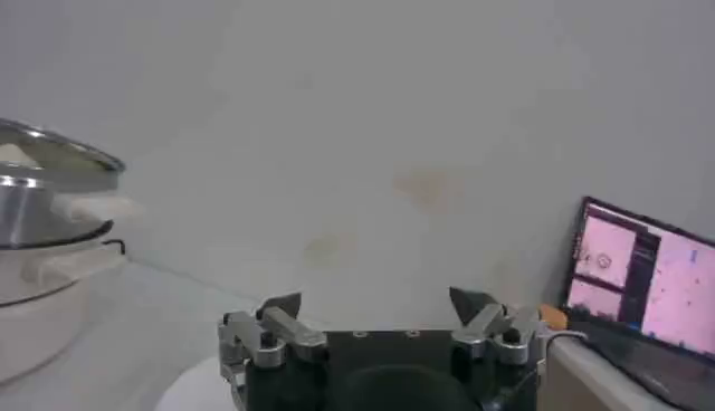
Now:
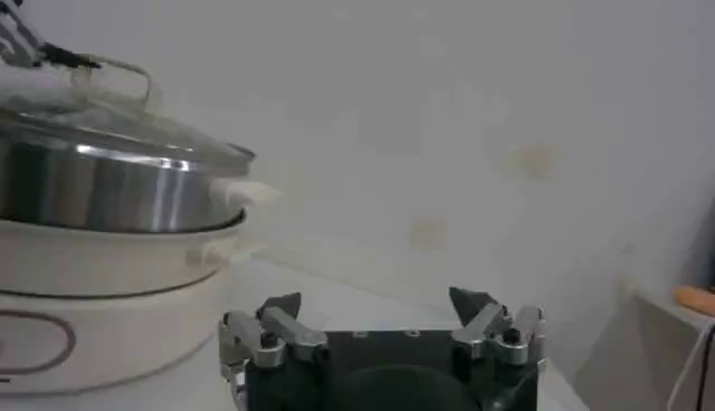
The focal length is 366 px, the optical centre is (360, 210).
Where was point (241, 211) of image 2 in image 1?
[104, 225]
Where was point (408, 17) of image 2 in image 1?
[311, 42]
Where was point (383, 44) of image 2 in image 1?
[286, 65]
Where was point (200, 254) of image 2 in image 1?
[36, 270]
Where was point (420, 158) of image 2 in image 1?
[317, 176]
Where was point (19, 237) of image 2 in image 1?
out of view
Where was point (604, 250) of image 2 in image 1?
[482, 270]
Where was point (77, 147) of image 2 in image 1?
out of view
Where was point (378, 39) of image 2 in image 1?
[281, 60]
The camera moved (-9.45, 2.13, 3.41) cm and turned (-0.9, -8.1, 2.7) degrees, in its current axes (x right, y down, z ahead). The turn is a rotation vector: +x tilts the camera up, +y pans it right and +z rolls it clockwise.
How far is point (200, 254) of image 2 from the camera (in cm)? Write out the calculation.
Match in image 1: (36, 270)
Lens distortion: small
Without the rotation = (36, 270) rotated by (0.9, 8.1, -2.7) degrees = (122, 271)
Parallax in x = 122 - 200 = -78 px
Pixels from centre = 122 - 360 = -238 px
Depth = (focal length * move right - pixels from centre * move ahead) / parallax = (366 * (-9.45) - (-238) * 3.41) / (-78) = (-3458.7 - (-811.58)) / (-78) = -2647.12 / (-78) = 33.9 cm
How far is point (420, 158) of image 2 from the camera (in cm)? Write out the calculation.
Match in image 1: (317, 176)
Lens distortion: small
Without the rotation = (317, 176) rotated by (0.9, 8.1, -2.7) degrees = (367, 171)
Parallax in x = 367 - 420 = -53 px
Pixels from centre = 367 - 360 = 7 px
Depth = (focal length * move right - pixels from centre * move ahead) / parallax = (366 * (-9.45) - 7 * 3.41) / (-53) = (-3458.7 - 23.87) / (-53) = -3482.57 / (-53) = 65.7 cm
